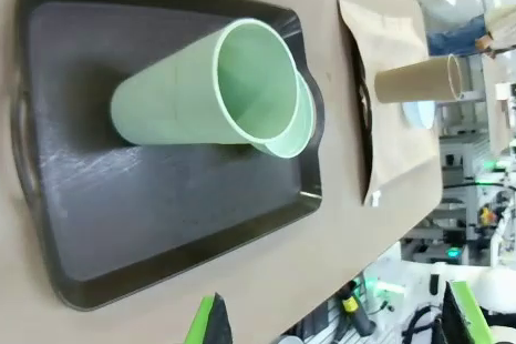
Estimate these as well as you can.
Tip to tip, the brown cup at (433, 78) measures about one hundred seventy-three millimetres.
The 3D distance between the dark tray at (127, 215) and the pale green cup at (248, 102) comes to one hundred fifty-eight millimetres.
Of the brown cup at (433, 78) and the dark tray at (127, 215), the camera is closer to the dark tray.
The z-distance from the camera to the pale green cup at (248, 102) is three hundred twenty-eight millimetres.
